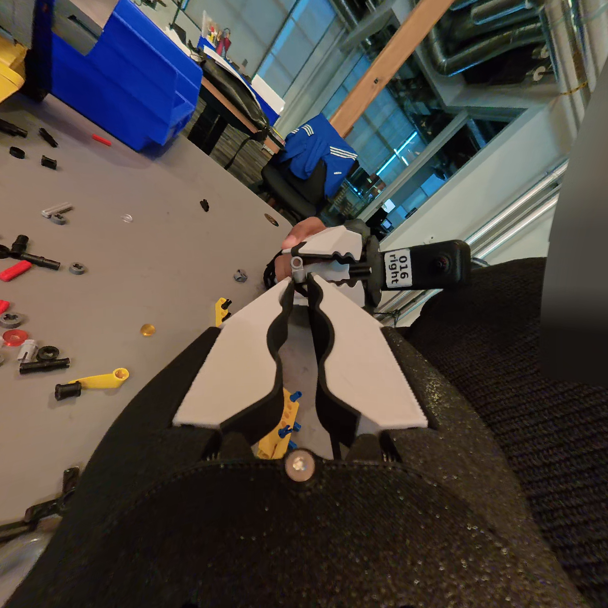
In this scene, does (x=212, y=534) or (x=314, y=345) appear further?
(x=314, y=345)

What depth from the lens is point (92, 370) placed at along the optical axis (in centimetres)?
13.3

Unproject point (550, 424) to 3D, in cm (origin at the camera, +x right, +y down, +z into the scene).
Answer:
(14.4, 7.0, 14.8)

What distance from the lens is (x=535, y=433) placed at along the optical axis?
0.153m

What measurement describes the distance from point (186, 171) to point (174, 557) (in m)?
0.435

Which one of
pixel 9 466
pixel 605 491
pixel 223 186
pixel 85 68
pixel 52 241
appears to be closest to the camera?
pixel 9 466

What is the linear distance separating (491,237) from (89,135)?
135.83 inches

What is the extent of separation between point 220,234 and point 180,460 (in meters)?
0.303

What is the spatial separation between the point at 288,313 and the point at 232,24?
7.323m

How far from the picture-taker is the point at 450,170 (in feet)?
13.812

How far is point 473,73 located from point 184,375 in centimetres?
471.9

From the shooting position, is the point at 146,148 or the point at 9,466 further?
the point at 146,148

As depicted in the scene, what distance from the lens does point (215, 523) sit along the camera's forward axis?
0.145 ft

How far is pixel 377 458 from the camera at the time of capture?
56mm

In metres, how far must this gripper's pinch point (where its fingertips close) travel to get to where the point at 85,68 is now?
0.323

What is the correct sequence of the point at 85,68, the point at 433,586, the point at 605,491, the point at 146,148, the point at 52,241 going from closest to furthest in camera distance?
the point at 433,586
the point at 605,491
the point at 52,241
the point at 85,68
the point at 146,148

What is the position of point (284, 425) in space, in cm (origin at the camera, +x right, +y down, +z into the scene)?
(-1.4, 8.7, 18.2)

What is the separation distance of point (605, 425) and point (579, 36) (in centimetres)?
290.9

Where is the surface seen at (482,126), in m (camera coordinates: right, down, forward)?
(2.320, -2.307, 3.322)

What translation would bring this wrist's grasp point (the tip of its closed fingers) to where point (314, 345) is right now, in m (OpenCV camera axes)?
(0.014, 0.069, 0.182)

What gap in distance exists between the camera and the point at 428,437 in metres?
0.061

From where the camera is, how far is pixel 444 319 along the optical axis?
272 mm

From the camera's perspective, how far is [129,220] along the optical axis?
0.222 metres

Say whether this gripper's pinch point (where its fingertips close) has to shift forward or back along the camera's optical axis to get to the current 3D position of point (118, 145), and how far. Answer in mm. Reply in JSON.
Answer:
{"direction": "forward", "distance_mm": 139}

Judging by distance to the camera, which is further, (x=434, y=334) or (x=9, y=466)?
(x=434, y=334)

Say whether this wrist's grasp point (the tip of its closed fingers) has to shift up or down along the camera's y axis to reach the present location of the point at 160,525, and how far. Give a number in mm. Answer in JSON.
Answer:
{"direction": "down", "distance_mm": 52}

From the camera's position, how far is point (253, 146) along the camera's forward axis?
15.198 ft
